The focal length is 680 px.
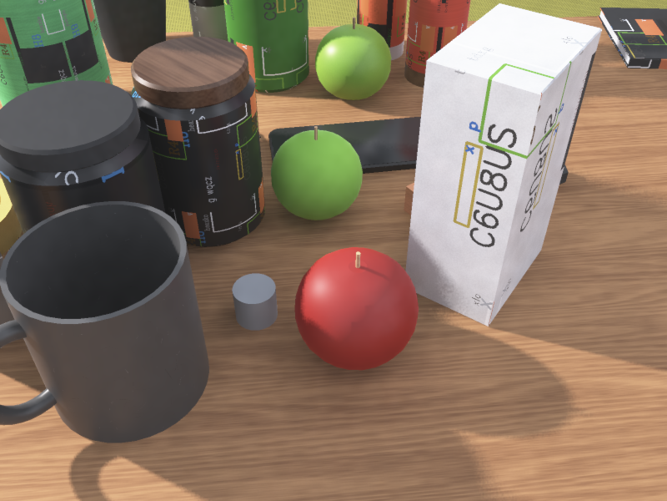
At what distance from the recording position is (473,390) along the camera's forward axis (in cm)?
40.5

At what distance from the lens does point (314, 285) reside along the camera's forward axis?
385mm

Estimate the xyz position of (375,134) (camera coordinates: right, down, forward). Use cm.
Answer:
(3.7, -10.2, 59.9)

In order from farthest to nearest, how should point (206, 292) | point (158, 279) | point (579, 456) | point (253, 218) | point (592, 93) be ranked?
point (592, 93), point (253, 218), point (206, 292), point (158, 279), point (579, 456)

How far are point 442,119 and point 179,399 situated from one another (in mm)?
212

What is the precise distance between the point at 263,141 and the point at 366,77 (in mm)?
111

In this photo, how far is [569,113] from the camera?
1.311 ft

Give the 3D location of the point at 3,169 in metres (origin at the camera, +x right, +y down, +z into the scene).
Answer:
(-0.188, -0.046, 0.388)

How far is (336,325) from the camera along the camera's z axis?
1.226 feet

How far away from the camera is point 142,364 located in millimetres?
343

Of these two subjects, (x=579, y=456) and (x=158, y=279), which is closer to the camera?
(x=579, y=456)

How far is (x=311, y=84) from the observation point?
0.68 meters

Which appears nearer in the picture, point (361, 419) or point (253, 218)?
point (361, 419)

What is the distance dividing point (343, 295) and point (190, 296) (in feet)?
0.27

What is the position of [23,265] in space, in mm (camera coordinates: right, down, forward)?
(-164, 8, 359)

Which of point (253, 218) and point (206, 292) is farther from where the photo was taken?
point (253, 218)

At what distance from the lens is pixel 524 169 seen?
35.9 cm

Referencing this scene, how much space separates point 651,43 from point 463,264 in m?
0.46

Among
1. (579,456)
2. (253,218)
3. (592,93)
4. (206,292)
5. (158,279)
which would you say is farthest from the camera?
(592,93)

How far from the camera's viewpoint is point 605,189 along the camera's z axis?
55.3cm

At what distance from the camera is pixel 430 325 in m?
0.44

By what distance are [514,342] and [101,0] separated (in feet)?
1.68

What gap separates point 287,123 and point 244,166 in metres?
0.17
